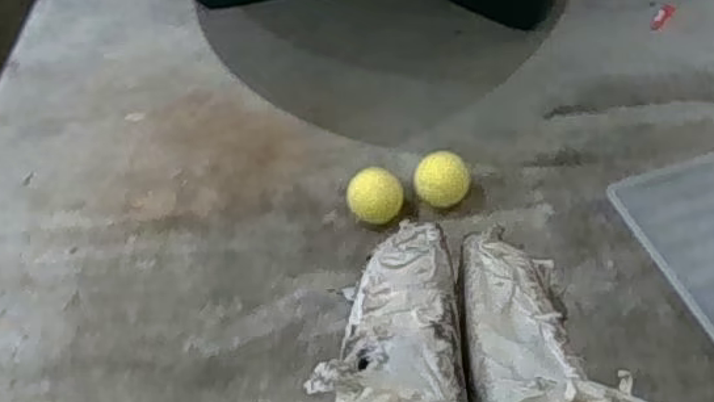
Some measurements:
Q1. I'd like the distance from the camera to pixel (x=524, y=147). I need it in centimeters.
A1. 111.0

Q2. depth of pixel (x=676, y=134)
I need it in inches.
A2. 43.2

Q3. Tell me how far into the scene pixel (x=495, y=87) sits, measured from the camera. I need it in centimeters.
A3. 120.7

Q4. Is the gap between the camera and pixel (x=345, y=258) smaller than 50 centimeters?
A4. No

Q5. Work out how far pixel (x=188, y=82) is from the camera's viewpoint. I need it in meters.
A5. 1.302

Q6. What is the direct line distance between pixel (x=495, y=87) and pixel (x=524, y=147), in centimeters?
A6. 13.3

